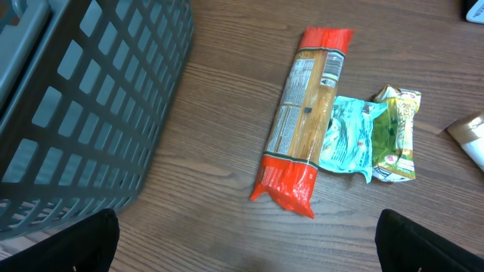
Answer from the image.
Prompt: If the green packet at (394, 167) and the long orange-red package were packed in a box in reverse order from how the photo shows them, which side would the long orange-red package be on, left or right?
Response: right

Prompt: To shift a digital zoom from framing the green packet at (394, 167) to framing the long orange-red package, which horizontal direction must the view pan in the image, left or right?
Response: left

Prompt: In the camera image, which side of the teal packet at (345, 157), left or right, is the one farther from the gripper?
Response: right

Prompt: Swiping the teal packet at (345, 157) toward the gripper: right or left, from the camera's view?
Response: left

